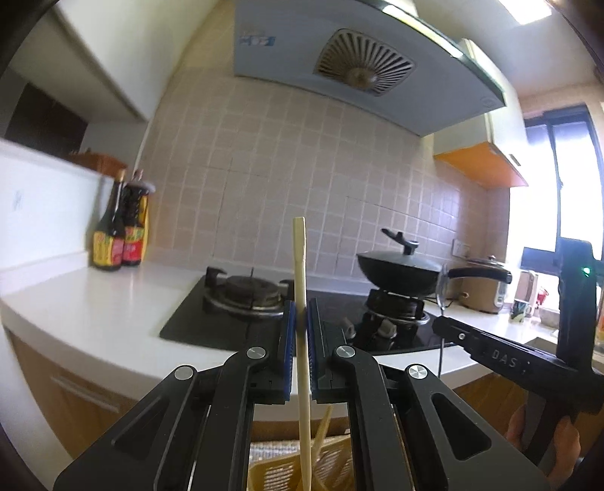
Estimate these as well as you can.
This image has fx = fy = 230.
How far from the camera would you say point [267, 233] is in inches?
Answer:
The depth is 32.2 inches.
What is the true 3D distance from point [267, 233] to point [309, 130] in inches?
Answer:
I get 16.9 inches.
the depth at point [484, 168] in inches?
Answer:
Somewhere near 33.6 inches.
